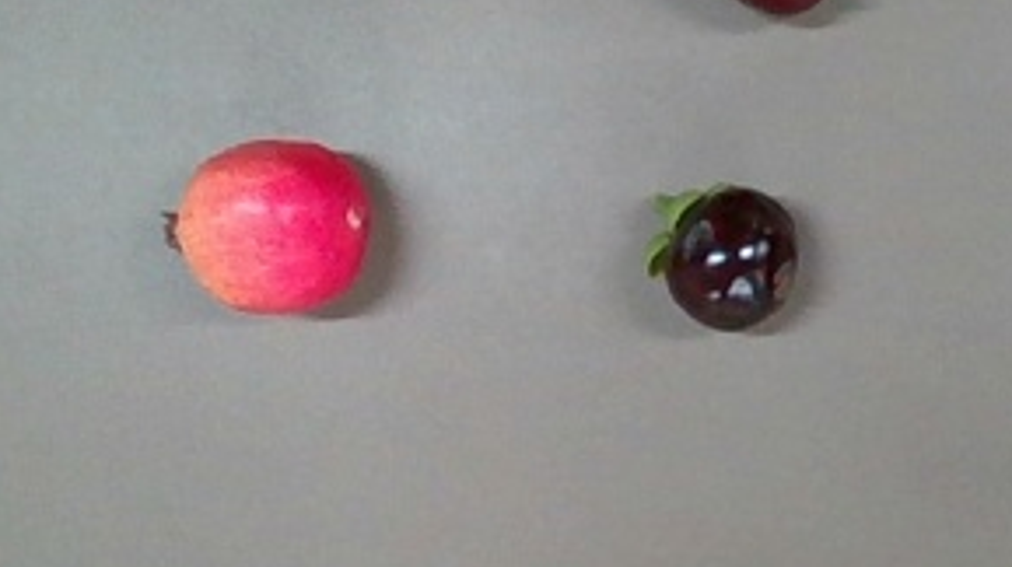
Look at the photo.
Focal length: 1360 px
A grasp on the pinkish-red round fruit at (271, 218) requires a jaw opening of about 8.2 cm.
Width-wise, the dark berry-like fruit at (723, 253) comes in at 6.2 cm.
